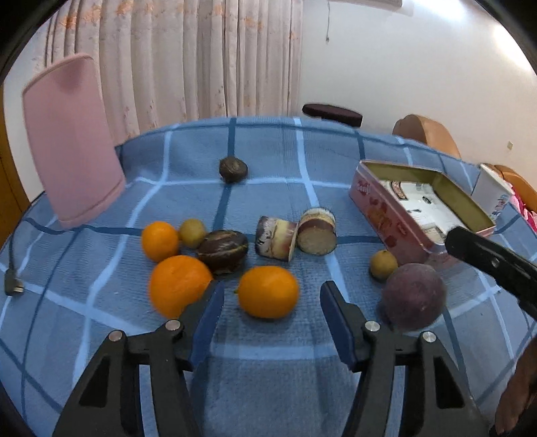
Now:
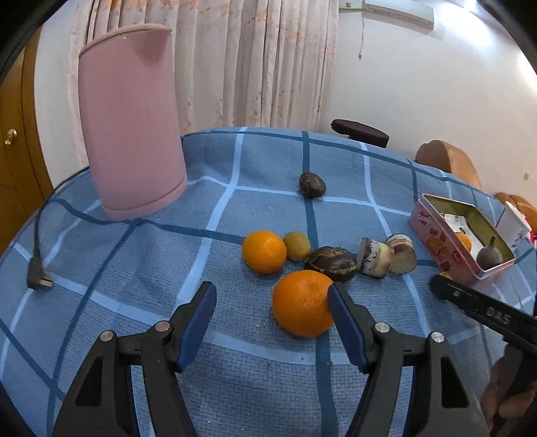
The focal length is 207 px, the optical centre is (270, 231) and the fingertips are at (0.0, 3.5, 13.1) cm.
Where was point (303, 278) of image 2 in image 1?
[172, 263]
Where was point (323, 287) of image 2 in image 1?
[188, 271]
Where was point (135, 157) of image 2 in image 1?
[71, 173]
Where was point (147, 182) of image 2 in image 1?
[84, 192]
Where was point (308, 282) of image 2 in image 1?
[174, 267]
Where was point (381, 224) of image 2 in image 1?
[309, 200]
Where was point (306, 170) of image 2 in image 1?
[230, 155]
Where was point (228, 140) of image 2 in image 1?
[158, 139]
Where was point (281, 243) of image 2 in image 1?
[171, 232]
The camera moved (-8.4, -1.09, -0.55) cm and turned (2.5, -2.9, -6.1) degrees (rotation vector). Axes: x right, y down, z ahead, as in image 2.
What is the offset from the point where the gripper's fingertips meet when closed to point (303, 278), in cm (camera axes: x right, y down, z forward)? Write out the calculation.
In image 1: (172, 263)
Lens distortion: too large to triangulate
Estimated depth ≈ 13.3 cm
Right of the camera = (x - centre x) * depth / focal length = (303 - 270) * 13.3 / 207 = 2.1 cm
Down from the camera = (y - centre y) * depth / focal length = (278 - 231) * 13.3 / 207 = 3.0 cm
Offset = (right, down, depth) - fingertips = (2.1, 3.0, 13.3) - (0.0, 3.5, 13.1) = (2.1, -0.5, 0.2) cm
Would the fingertips close on that exact spot? maybe
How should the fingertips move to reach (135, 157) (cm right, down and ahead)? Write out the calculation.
In image 1: (71, 173)
Lens distortion: too large to triangulate
Estimated depth ≈ 17.8 cm
Right of the camera ≈ -14.5 cm
Down from the camera ≈ -8.0 cm
Offset = (right, down, depth) - fingertips = (-14.5, -8.0, 17.8) - (0.0, 3.5, 13.1) = (-14.5, -11.5, 4.7) cm
Would the fingertips close on that exact spot? no
